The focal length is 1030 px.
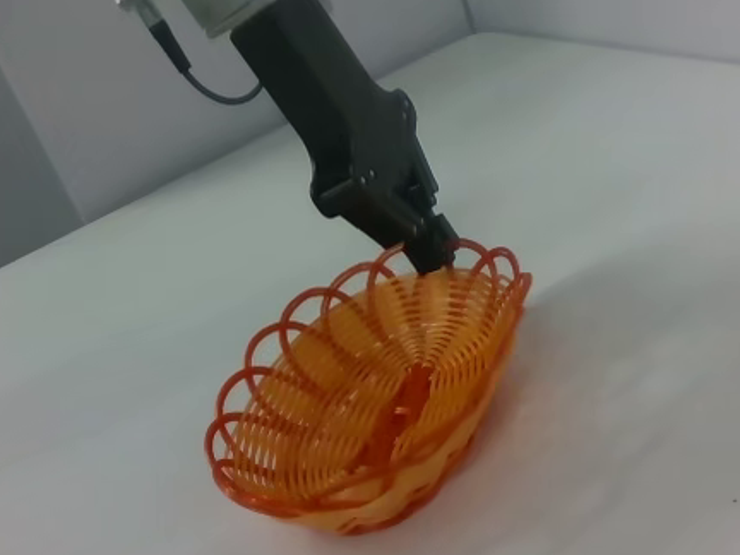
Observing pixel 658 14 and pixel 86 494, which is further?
pixel 658 14

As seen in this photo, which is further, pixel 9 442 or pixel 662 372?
pixel 9 442

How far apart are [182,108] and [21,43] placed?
0.498 feet

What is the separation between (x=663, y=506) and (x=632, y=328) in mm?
124

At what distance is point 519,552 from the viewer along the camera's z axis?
1.287 feet

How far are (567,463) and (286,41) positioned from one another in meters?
0.210

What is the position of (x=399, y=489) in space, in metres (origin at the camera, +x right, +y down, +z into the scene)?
(0.011, 0.082, 0.402)

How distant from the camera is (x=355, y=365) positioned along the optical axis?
504mm

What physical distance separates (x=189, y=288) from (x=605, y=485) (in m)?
0.392

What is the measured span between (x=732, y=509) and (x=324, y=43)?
0.247 meters

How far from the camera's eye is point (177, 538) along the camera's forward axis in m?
0.471

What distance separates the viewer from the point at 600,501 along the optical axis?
1.320ft

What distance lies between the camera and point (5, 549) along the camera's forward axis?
0.514 metres

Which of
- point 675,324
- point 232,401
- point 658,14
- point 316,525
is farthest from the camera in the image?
point 658,14

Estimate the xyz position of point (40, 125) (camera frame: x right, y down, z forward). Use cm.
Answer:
(-29.2, -13.4, 90.6)

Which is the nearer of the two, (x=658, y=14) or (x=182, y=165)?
(x=658, y=14)

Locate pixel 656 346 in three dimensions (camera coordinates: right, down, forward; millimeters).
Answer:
(128, 31, 476)

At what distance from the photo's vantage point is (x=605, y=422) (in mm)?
442

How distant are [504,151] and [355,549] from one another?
0.388 m

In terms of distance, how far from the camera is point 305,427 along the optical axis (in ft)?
1.560

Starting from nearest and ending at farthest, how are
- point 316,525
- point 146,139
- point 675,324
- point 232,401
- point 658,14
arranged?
point 316,525
point 675,324
point 232,401
point 658,14
point 146,139

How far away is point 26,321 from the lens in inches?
30.65

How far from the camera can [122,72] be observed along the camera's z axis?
0.919m
